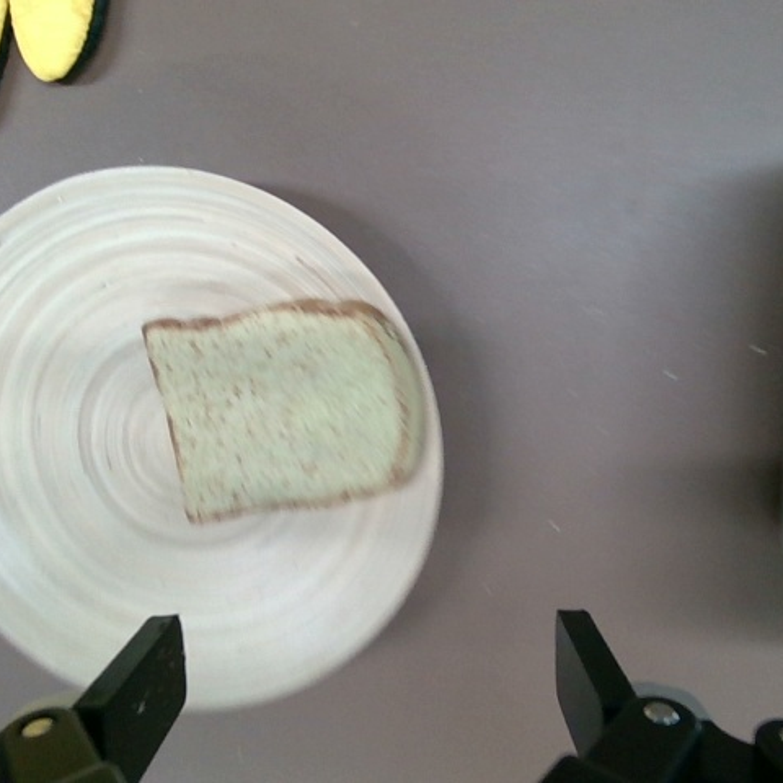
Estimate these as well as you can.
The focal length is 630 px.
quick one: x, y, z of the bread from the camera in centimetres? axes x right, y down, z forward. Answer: (-6.1, 0.3, 33.0)
